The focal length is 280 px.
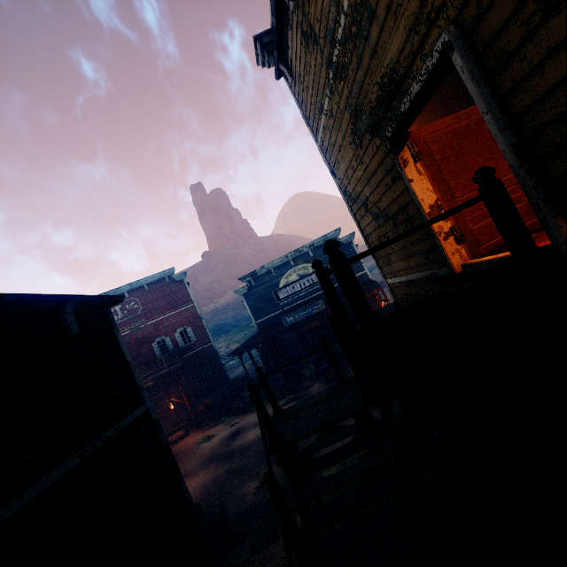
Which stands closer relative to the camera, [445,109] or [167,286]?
[445,109]

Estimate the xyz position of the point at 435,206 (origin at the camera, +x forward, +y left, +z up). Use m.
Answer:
(4.15, -2.23, 1.12)

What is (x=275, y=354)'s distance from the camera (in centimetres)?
2280

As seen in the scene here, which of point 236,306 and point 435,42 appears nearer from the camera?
point 435,42

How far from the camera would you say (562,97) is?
82.7 inches

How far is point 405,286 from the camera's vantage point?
6.32 metres

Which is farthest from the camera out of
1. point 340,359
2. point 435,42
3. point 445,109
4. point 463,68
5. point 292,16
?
point 340,359

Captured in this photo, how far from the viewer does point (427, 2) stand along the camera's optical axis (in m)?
2.78

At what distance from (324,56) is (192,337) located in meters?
24.4

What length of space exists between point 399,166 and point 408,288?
9.40 feet

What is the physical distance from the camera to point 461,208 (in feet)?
8.86

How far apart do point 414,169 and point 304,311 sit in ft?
55.8

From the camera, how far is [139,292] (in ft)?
83.4

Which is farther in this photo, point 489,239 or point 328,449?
point 328,449

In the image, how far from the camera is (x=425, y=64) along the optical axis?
9.73ft

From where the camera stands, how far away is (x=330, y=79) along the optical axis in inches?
208

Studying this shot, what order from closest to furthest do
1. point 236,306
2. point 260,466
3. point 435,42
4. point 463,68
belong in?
point 463,68
point 435,42
point 260,466
point 236,306

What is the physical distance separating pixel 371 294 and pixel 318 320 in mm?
4166

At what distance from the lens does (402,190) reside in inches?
183

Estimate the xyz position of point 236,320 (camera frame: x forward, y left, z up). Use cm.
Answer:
(6203, 1037, -804)

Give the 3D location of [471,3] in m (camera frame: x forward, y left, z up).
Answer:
(2.40, -1.59, 2.37)

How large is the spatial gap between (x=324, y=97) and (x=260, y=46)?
3.06 m

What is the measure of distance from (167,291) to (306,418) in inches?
922
